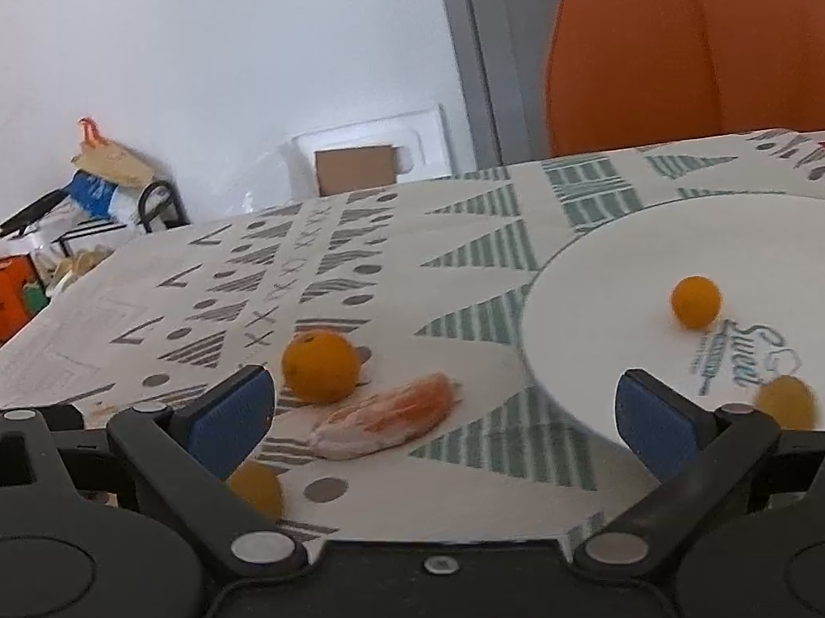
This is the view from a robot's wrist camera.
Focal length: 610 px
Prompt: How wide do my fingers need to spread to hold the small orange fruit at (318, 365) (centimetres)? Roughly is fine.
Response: 4

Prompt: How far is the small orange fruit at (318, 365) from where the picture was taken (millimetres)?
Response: 277

